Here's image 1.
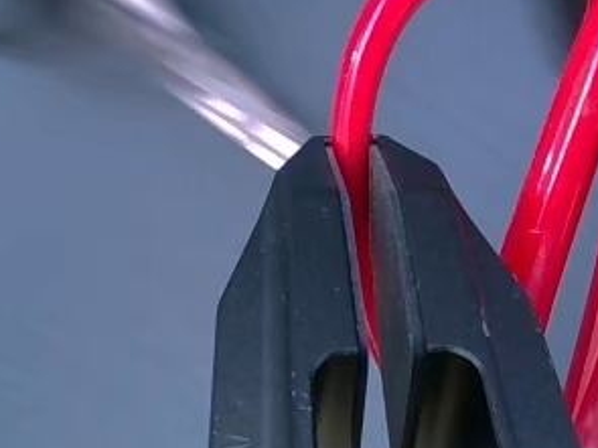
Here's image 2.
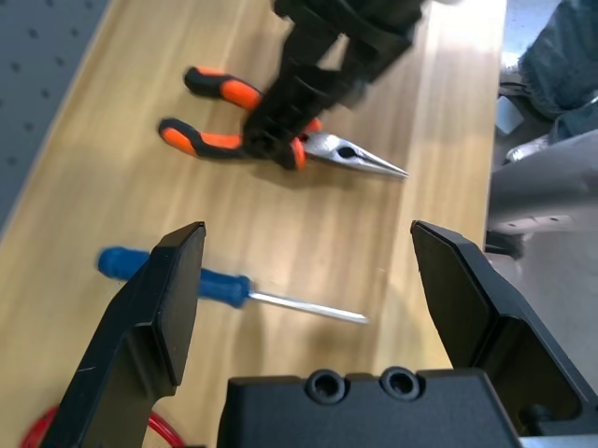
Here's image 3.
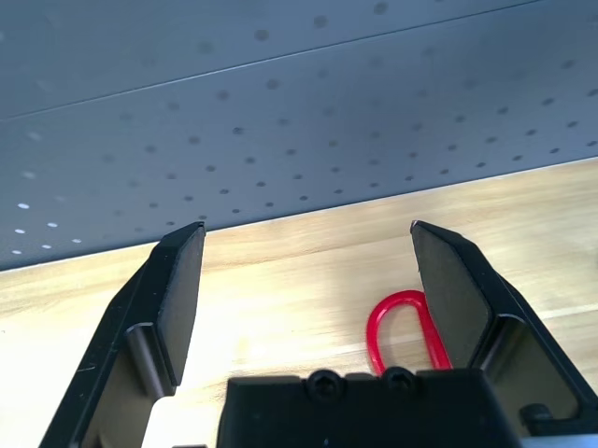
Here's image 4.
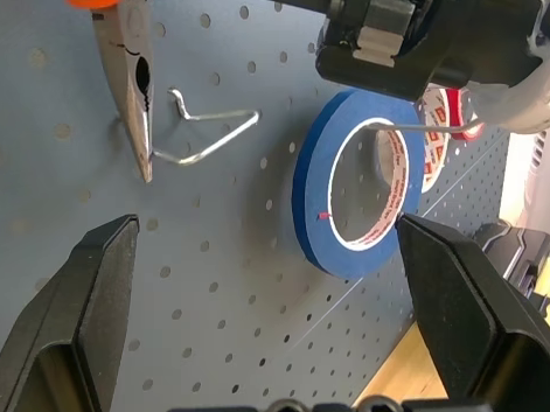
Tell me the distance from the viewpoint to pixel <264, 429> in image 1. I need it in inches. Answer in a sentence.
Pixel <264, 429> in image 1 has a depth from the camera of 3.2 inches.
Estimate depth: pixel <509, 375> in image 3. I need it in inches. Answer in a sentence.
From the lens, pixel <509, 375> in image 3 is about 3.3 inches away.
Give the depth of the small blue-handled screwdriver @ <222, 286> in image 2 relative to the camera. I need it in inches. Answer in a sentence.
Relative to the camera, the small blue-handled screwdriver @ <222, 286> in image 2 sits at a depth of 8.4 inches.
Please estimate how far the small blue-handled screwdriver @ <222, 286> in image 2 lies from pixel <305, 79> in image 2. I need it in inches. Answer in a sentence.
distance from the small blue-handled screwdriver @ <222, 286> in image 2 to pixel <305, 79> in image 2 is roughly 4.8 inches
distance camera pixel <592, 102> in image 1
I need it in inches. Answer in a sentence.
Relative to the camera, pixel <592, 102> in image 1 sits at a depth of 4.7 inches.
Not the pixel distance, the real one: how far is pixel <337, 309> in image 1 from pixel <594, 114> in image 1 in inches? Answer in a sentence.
Between pixel <337, 309> in image 1 and pixel <594, 114> in image 1, the distance is 2.2 inches.
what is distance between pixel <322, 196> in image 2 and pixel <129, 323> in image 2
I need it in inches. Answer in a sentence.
Taking depth into account, pixel <322, 196> in image 2 and pixel <129, 323> in image 2 are 6.9 inches apart.
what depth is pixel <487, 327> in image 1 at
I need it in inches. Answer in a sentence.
The distance from the camera to pixel <487, 327> in image 1 is 3.5 inches.
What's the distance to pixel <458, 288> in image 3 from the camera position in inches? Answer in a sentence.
Pixel <458, 288> in image 3 lies at roughly 3.9 inches from the camera.
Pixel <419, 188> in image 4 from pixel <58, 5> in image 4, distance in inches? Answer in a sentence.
Between pixel <419, 188> in image 4 and pixel <58, 5> in image 4, the distance is 12.7 inches.
